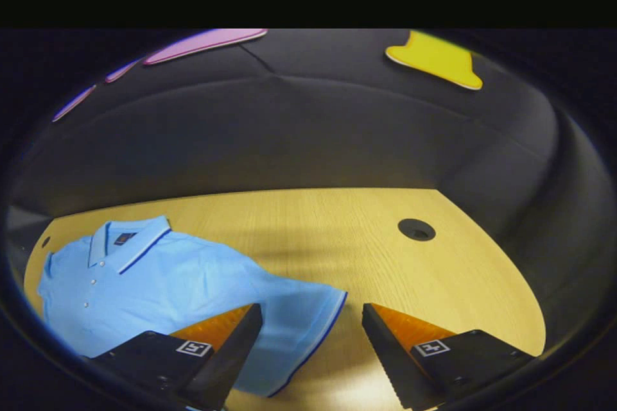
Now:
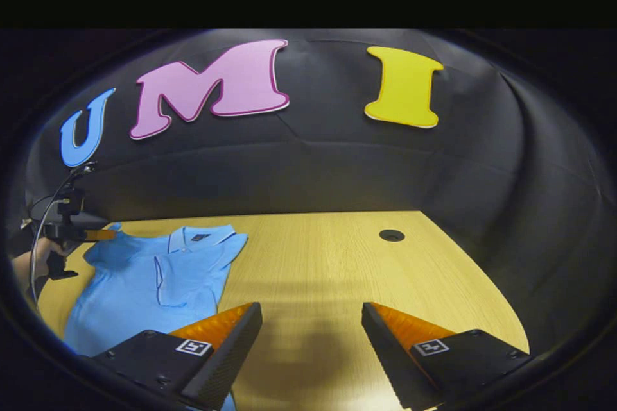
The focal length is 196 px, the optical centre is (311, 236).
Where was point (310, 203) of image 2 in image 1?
[299, 171]
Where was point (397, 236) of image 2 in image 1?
[428, 228]
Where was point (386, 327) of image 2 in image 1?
on the gripper
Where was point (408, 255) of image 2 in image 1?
[449, 261]
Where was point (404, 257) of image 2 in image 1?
[447, 265]
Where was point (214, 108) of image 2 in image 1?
out of view
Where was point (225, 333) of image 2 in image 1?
on the gripper
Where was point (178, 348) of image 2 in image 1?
on the gripper
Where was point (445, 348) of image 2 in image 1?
on the gripper
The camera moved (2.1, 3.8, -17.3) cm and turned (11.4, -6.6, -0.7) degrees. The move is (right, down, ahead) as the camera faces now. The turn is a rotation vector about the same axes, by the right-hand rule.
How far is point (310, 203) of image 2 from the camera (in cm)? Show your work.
Same point in image 1: (299, 171)
Lens distortion: too large to triangulate
Depth ~ 52.2 cm
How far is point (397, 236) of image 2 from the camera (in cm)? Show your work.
Same point in image 1: (428, 228)
Lens distortion: too large to triangulate
Depth ~ 41.5 cm
